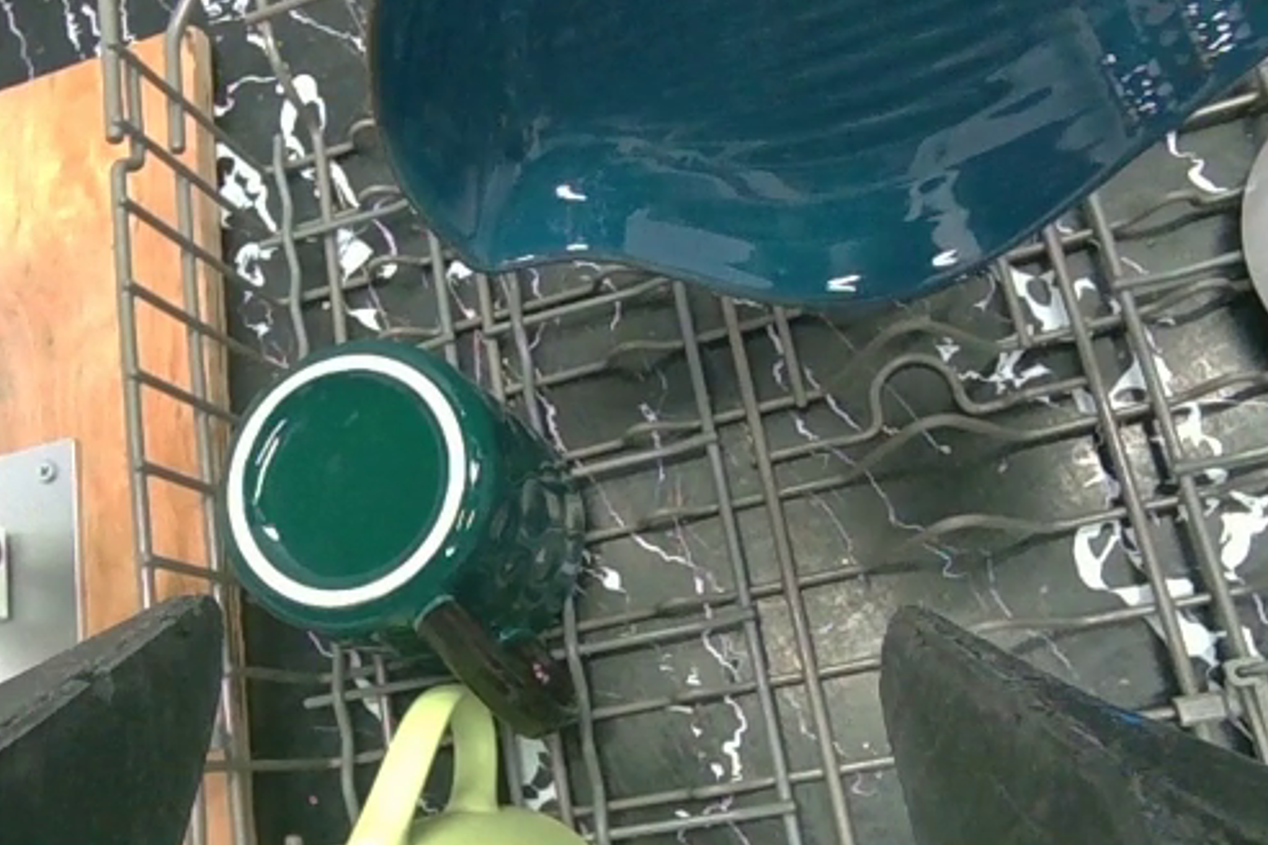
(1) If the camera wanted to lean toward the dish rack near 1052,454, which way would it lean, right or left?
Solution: Right
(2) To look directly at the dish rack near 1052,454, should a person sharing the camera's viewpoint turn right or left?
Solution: Right
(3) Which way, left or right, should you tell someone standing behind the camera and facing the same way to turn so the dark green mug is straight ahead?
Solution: Left
